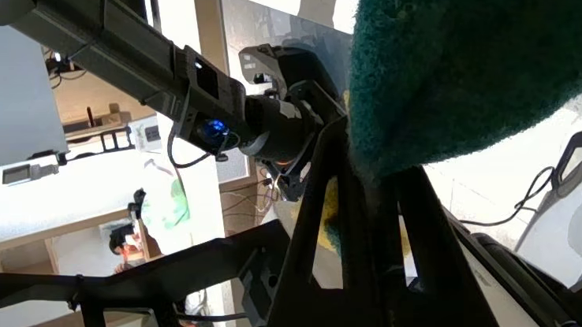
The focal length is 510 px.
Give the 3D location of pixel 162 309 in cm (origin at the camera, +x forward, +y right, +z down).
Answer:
(35.5, -8.8, 10.0)

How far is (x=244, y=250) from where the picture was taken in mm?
370

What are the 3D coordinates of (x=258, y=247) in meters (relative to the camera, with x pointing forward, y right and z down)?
(0.368, -0.023, 0.061)

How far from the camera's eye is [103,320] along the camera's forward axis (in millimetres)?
328

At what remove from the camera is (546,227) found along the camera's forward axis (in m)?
1.122

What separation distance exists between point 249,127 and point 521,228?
0.871m

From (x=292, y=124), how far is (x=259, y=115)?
0.162ft

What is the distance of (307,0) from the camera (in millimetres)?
640

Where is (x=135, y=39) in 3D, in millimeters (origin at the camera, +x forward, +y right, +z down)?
(502, -152, -122)

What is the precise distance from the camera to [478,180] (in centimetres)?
162.1

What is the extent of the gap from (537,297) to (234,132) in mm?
400

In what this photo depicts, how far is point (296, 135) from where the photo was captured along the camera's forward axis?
68.8 centimetres

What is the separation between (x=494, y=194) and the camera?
157.2cm

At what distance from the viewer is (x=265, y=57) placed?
2.378 meters

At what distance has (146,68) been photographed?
51.7cm
